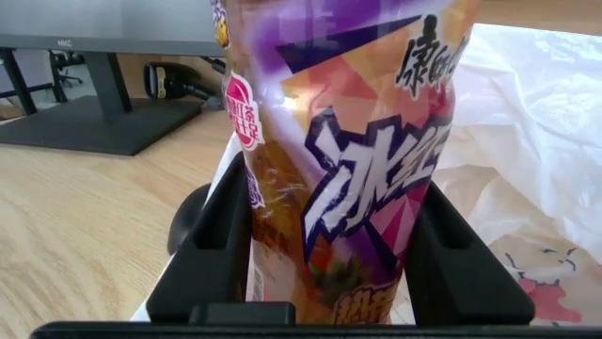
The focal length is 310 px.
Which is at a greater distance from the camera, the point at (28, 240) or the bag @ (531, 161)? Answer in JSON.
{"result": "point at (28, 240)"}

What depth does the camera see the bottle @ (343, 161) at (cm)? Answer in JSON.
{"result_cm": 6.5}

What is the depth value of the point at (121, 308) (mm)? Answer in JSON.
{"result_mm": 180}

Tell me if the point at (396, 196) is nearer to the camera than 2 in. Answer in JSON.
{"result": false}

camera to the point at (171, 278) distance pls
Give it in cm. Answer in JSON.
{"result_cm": 7.1}

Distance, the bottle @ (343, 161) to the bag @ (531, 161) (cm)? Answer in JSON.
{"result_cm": 16.4}

